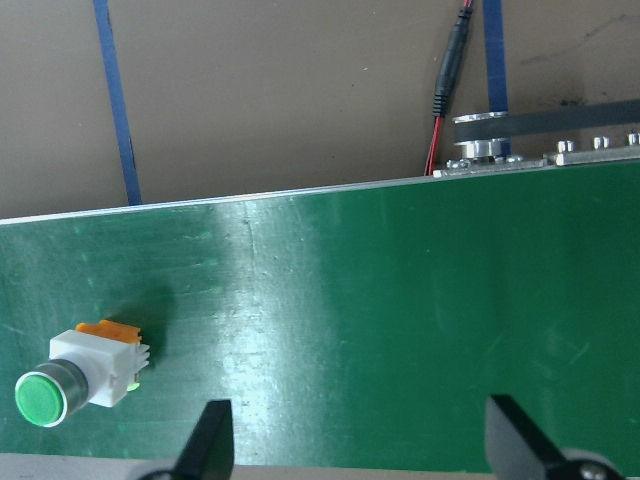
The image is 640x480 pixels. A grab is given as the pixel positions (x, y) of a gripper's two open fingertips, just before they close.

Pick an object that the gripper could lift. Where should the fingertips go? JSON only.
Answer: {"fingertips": [[86, 427], [103, 309]]}

